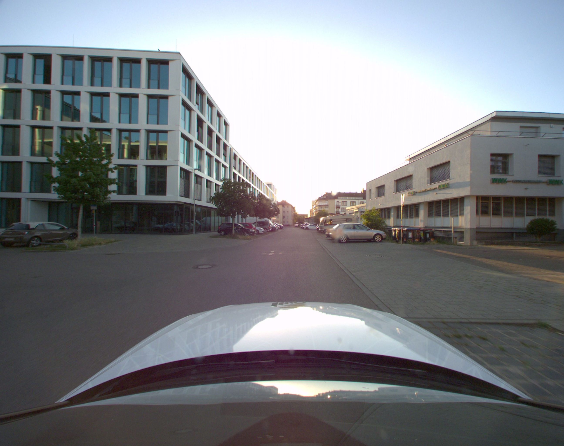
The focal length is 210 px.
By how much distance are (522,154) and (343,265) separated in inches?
827

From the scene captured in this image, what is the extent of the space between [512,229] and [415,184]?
8.91m

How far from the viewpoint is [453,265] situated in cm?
751

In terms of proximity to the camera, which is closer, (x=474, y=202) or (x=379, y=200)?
(x=474, y=202)

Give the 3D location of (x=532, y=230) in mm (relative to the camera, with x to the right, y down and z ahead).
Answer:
(18170, 665, 15525)

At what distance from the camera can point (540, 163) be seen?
1761 cm

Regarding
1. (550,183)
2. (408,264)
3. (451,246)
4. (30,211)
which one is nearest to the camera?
(408,264)

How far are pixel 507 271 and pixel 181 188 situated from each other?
23.7 meters

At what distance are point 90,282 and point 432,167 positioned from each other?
26.8 meters

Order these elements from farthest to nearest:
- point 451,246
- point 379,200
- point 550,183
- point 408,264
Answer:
point 379,200 → point 550,183 → point 451,246 → point 408,264

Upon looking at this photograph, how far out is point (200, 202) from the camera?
24.9 m

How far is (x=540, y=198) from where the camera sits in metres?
18.1

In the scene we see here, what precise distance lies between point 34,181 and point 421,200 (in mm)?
39218

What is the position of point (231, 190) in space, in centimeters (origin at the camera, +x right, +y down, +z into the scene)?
(-529, -302, 2053)

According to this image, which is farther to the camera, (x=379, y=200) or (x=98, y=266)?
(x=379, y=200)

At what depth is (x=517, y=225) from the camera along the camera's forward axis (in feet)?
59.4

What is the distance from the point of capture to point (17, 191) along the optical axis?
20046 mm

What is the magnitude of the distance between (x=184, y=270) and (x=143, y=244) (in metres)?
9.83

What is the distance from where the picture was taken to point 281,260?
27.8 ft

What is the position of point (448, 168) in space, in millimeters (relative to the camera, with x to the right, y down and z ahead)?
(15162, -4927, 19715)

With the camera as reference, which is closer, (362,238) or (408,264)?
(408,264)

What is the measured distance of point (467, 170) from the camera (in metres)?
17.4

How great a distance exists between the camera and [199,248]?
13040 millimetres
